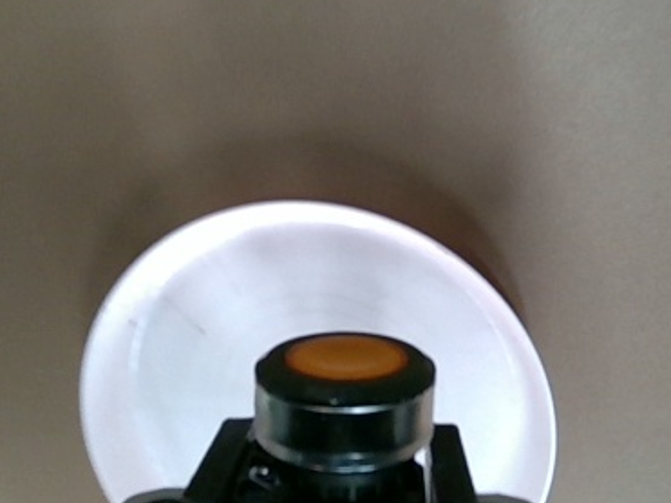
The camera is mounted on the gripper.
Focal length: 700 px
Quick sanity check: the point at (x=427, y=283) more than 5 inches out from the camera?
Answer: yes
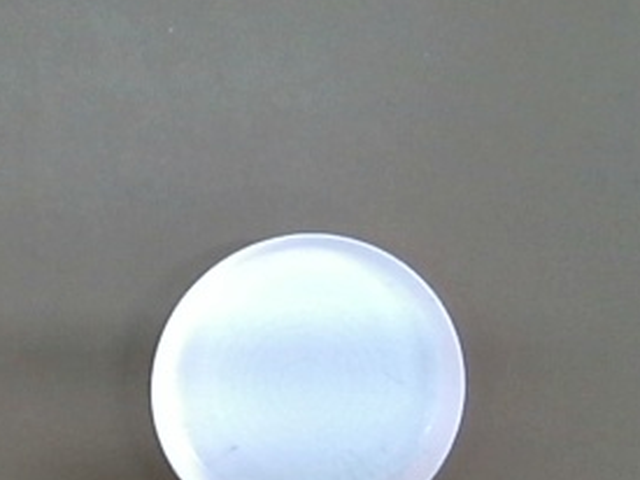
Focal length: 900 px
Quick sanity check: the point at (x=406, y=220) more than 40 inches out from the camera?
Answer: no
